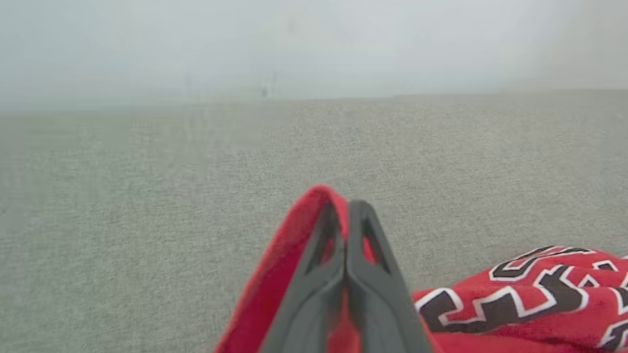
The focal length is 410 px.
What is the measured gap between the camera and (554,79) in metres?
0.661

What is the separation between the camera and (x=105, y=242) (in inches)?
8.31

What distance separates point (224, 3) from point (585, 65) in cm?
61.5

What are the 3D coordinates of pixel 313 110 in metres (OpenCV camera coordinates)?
(-0.001, -0.058, 0.348)

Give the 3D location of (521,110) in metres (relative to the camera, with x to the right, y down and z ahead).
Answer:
(0.214, -0.069, 0.401)

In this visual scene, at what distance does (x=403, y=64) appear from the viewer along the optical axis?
1.791 ft

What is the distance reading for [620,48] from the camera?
657 mm

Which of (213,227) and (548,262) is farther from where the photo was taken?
(213,227)

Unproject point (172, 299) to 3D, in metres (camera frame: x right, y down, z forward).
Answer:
(-0.066, 0.058, 0.192)

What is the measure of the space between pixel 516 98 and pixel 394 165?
229 mm

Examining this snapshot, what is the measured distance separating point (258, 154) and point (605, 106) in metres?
0.421

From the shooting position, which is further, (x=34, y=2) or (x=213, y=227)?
(x=34, y=2)

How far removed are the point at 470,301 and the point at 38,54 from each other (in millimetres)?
451

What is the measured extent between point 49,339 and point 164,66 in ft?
1.122

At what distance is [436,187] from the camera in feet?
0.915

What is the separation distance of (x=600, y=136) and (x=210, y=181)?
372 millimetres

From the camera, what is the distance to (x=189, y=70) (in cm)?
46.3

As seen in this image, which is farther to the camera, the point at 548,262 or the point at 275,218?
the point at 275,218

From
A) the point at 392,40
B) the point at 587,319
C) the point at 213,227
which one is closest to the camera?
the point at 587,319

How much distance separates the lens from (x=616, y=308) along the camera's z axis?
6.28 inches

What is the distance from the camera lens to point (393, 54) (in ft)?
1.746

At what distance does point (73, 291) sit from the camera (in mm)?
190

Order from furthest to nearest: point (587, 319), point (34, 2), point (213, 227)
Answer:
1. point (34, 2)
2. point (213, 227)
3. point (587, 319)
